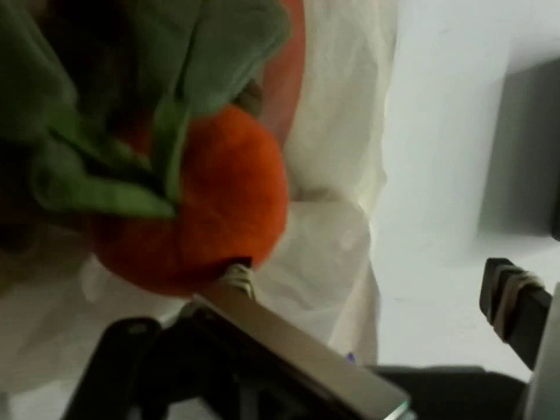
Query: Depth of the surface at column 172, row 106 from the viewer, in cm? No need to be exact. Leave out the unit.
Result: 13
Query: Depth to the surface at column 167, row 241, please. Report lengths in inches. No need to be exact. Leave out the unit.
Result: 6
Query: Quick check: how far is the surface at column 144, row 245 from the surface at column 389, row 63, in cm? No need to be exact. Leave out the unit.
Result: 17
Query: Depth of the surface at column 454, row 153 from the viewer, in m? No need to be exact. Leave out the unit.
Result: 0.27
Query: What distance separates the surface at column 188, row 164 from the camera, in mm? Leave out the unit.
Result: 142
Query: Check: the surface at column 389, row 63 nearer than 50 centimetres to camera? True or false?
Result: True.
